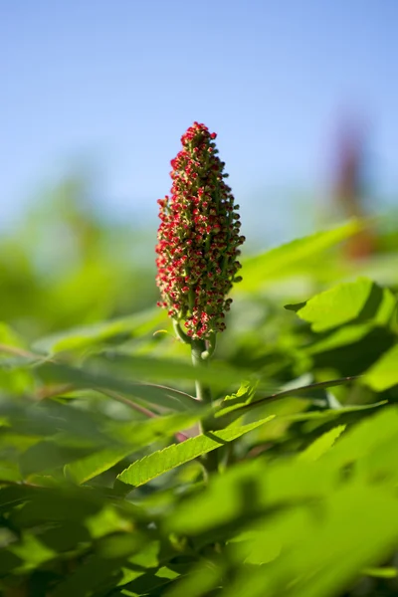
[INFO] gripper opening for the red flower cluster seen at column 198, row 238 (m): 0.059
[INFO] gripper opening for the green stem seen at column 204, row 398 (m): 0.009
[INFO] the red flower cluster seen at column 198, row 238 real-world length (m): 0.147
